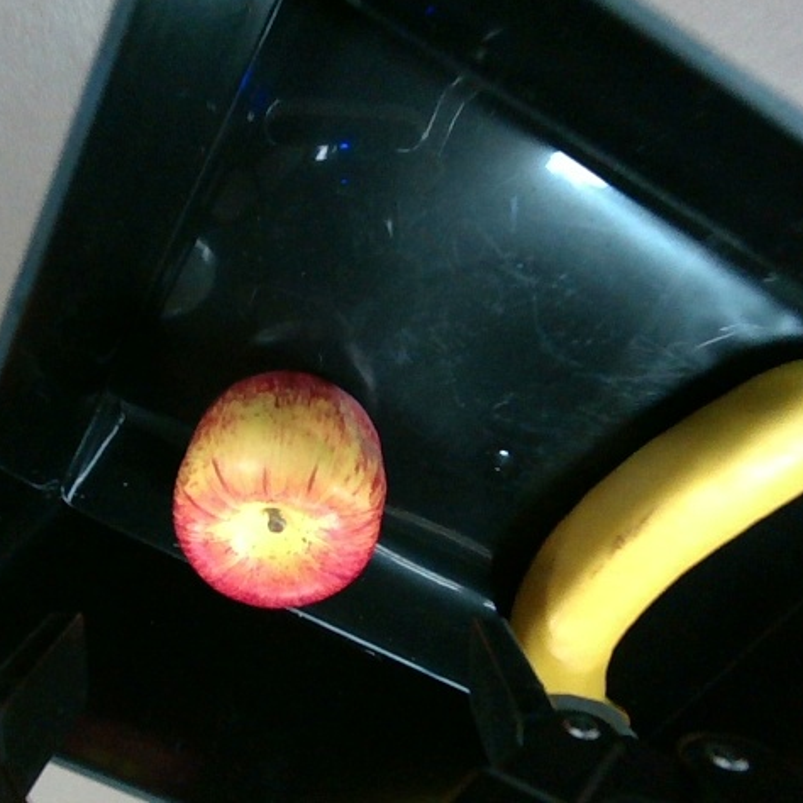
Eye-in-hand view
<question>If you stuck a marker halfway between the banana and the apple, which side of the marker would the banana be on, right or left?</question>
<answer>right</answer>
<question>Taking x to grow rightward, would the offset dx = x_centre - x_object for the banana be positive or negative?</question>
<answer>negative</answer>
